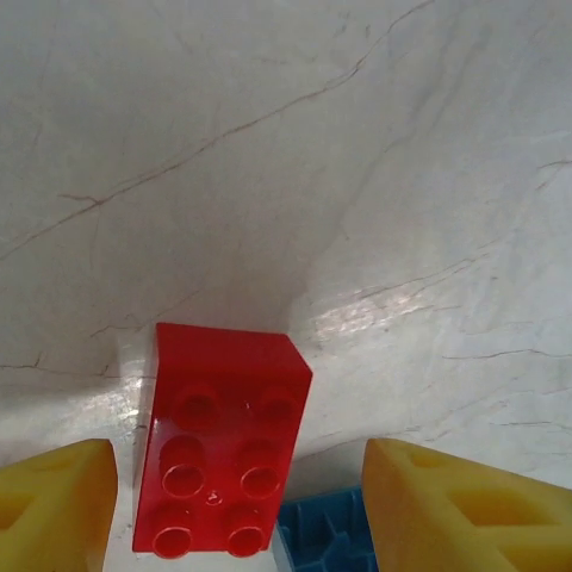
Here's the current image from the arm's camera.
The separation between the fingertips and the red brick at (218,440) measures 0.6 cm.
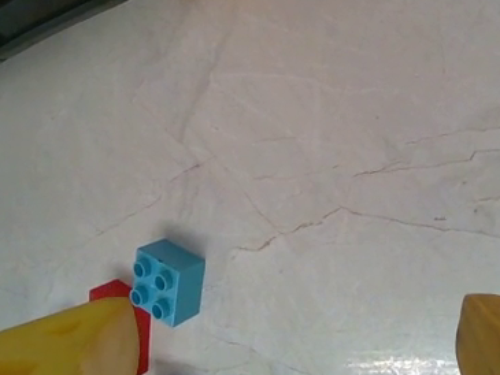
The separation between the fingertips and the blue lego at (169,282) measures 18.5 cm.
